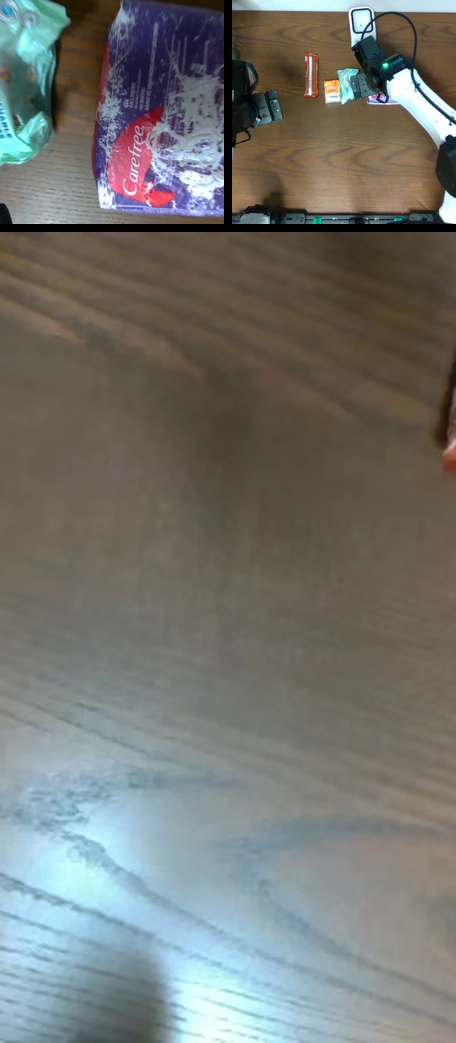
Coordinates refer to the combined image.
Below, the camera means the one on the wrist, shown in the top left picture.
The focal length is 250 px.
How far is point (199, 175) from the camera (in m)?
0.14
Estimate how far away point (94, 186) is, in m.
0.20
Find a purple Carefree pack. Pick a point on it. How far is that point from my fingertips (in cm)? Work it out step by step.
Where the fingertips would meet: pixel (125, 220), depth: about 9.5 cm
Purple Carefree pack: pixel (198, 114), depth: about 13.8 cm
Forward = object depth - fingertip depth = 13.8 - 9.5 = 4.3 cm
Right of the fingertips: about 4.0 cm
Down from the fingertips: about -4.3 cm
Straight-line distance = sqrt(forward^2 + right^2 + down^2) = sqrt(4.3^2 + 4.0^2 + (-4.3)^2) = 7.3 cm
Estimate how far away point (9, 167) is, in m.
0.19
